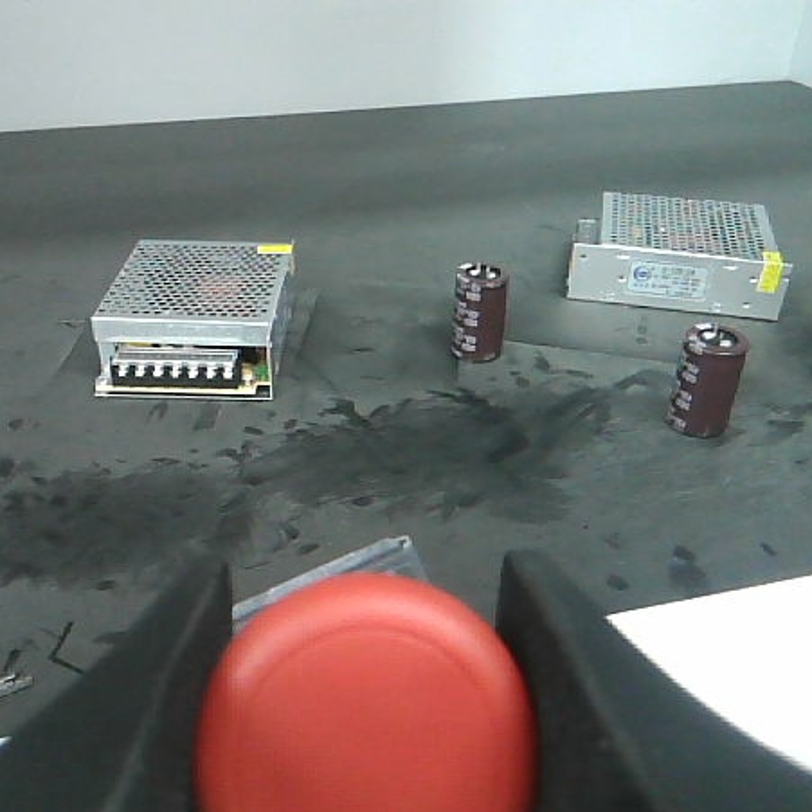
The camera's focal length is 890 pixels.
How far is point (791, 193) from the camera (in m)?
0.750
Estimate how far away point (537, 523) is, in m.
0.400
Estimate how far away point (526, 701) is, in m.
0.099
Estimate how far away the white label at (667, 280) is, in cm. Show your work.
Physical size ≈ 4.7 cm
Opposite edges: (629, 276), (706, 285)
Apparent size = √((706 − 629)² + (285 − 276)²) = 78 px
Distance = focal length × physical size ÷ apparent size = 890 × 4.7 ÷ 78 = 53.6 cm
